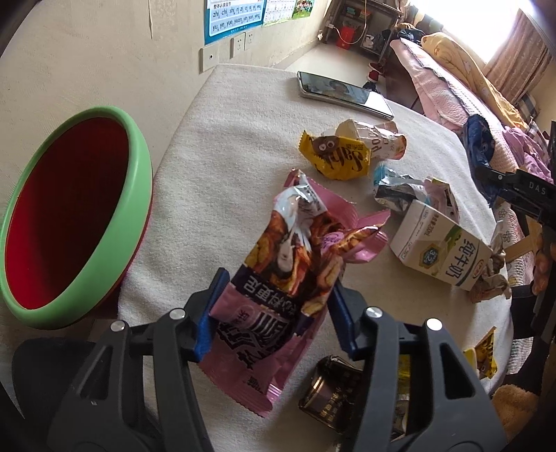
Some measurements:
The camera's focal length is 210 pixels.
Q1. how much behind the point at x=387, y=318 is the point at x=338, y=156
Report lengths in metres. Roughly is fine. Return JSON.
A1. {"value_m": 0.12}

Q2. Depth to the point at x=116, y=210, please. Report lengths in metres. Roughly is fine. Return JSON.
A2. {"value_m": 0.12}

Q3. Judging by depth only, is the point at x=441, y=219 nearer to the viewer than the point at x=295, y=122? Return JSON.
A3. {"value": true}

